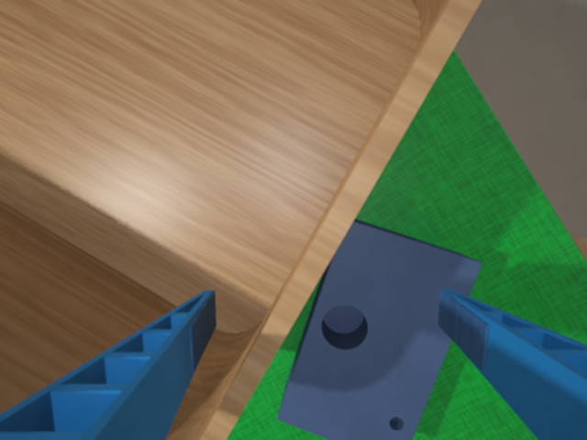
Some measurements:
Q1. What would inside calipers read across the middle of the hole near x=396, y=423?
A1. 0.8cm.

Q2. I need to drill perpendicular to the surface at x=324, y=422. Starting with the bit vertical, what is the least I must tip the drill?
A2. 0°.

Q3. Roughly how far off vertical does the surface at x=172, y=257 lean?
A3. 90°.

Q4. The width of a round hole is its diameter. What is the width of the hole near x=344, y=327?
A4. 2.7cm.

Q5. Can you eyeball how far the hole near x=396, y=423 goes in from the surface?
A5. 0.8cm.

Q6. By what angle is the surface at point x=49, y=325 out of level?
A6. 90°.

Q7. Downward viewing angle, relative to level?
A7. 82°.

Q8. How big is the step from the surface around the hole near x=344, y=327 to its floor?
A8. 2.2cm.

